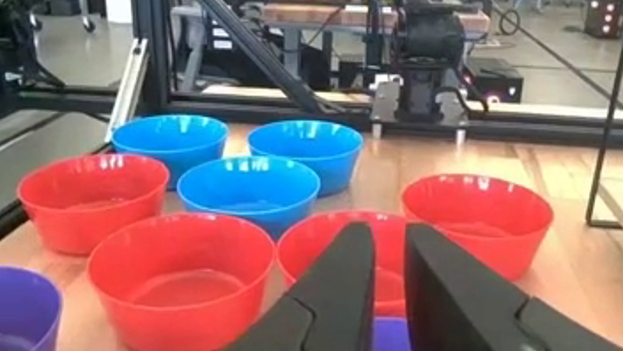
The distance between the camera and the point at 452,261 comes out to 0.085m.
The distance between the camera and the point at 169,91 comes out to 0.786m.
The distance between the camera and the point at 473,302 comes out to 0.072m.
The distance between the camera and the point at 360,323 comes out to 0.068m.
The distance between the camera and the point at 429,270 comes out to 0.085m.
The distance between the camera and the point at 521,142 comes out to 0.725m.
The segment joining the point at 429,270 and the point at 473,302 has a length of 0.013m.
The point at 229,252 is at a depth of 0.458m.
